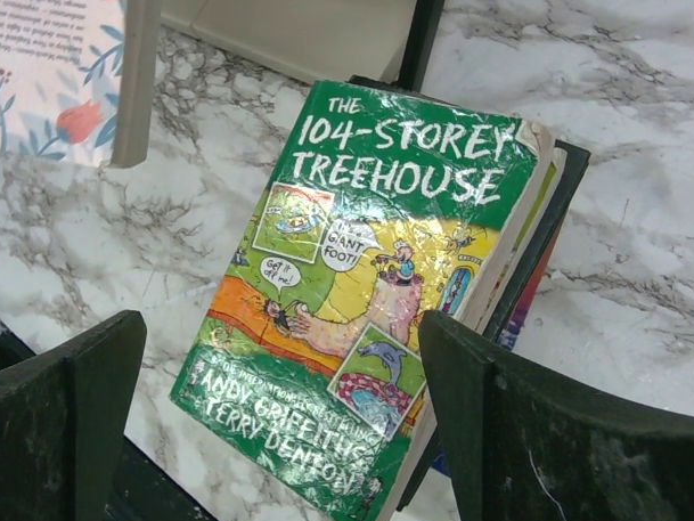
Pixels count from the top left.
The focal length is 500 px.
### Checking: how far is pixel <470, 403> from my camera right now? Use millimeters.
109 millimeters

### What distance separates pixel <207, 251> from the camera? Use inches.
18.8 inches

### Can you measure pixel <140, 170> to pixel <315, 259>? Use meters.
0.365 meters

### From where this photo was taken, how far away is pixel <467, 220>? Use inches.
8.9 inches

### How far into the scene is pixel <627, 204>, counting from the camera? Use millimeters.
375 millimeters

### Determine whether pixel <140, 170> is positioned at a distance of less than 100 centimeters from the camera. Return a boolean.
true

